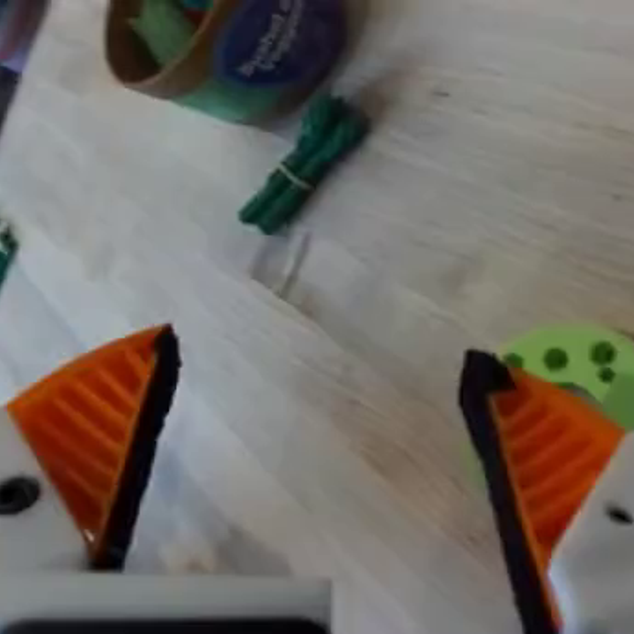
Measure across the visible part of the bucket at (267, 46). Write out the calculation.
Real span ≈ 14.9 cm
Edge pixels: (109, 61), (337, 61)
Span in the image = 337 - 109 = 228 px
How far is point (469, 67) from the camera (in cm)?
35.6
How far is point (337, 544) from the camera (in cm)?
36.1
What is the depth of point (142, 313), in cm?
53.2
